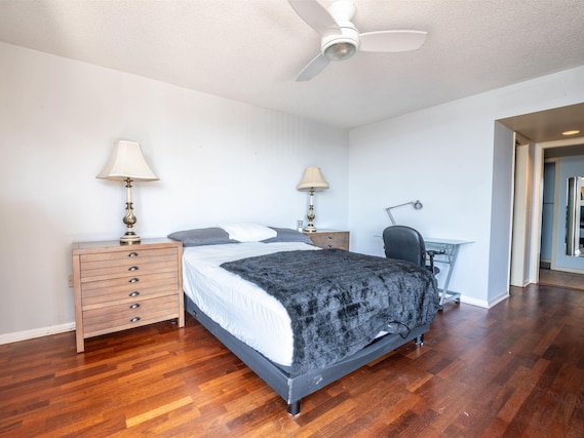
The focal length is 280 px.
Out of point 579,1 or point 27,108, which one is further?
point 27,108

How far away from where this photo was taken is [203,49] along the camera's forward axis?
2.27m

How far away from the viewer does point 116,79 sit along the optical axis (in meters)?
2.61

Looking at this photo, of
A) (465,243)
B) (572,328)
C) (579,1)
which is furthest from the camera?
(465,243)

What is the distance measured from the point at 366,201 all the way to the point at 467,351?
104 inches

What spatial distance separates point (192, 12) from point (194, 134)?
1410 millimetres

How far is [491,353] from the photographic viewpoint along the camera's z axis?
2.17 m

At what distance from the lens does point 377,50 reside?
1912 millimetres

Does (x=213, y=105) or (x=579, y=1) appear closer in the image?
(x=579, y=1)

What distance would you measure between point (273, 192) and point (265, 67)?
164cm

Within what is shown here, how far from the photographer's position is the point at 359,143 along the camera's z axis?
458 cm

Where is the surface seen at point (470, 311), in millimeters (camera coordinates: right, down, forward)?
(1927, 999, 3067)

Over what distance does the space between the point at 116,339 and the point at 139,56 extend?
2.42 m

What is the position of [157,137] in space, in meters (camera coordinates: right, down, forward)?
(-1.40, -0.84, 2.86)

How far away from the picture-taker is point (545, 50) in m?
2.32

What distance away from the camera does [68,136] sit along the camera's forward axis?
2412 millimetres

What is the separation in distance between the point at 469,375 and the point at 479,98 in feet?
9.55

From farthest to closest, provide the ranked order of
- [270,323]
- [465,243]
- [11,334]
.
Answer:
[465,243] → [11,334] → [270,323]

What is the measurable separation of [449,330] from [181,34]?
10.9 ft

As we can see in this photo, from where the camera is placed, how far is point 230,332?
1.79 meters

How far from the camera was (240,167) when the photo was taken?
3.49 metres

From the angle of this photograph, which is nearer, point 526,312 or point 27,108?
point 27,108

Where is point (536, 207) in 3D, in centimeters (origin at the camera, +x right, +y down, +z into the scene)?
(354, -16, 414)
